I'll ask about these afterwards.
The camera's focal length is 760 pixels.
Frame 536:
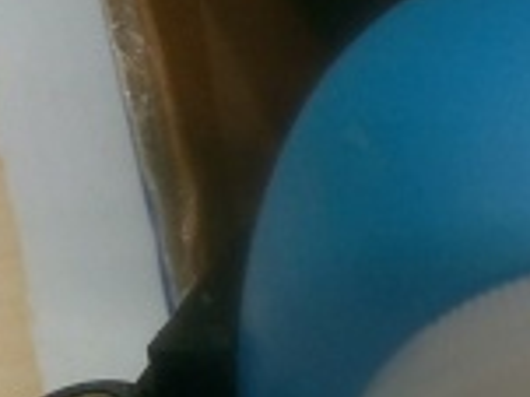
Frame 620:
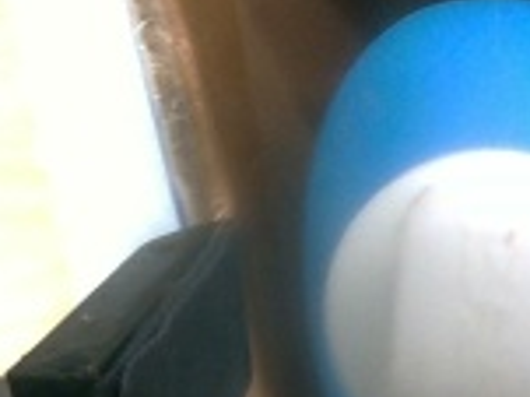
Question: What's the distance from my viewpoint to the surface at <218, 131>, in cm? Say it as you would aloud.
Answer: Twelve centimetres.

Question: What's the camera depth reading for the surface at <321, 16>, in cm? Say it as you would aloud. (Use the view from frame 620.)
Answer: Eighteen centimetres.

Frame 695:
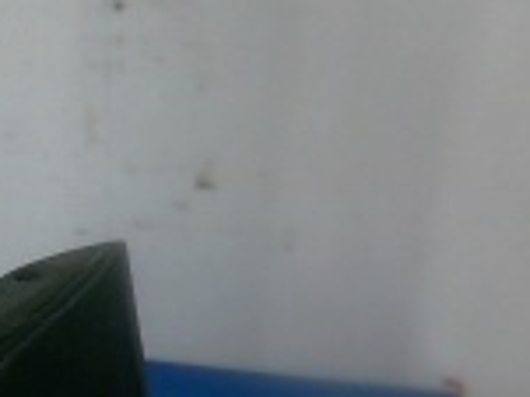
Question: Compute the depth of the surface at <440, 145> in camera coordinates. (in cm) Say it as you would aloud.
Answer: Thirty centimetres.

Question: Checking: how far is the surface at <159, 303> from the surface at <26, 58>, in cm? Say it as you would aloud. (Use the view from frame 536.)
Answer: Ten centimetres.

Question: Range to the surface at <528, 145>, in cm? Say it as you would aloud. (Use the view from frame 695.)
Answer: Twenty-nine centimetres.

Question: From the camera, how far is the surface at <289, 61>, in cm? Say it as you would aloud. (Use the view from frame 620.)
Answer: Fifteen centimetres.

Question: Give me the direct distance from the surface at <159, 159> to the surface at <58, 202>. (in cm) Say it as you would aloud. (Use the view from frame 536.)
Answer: Twenty centimetres.

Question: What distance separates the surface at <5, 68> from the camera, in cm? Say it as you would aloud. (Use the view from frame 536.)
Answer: Thirty-one centimetres.

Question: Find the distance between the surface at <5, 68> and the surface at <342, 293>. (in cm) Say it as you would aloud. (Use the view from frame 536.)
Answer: Twenty-six centimetres.

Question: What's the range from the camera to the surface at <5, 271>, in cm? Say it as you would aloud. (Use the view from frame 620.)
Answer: Thirty-four centimetres.

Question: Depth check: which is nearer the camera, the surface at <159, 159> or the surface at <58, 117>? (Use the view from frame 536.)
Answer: The surface at <159, 159>.

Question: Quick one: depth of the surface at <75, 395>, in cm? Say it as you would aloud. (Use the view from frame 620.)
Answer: Seven centimetres.

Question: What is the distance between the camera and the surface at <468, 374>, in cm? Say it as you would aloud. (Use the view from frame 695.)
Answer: Thirty-two centimetres.

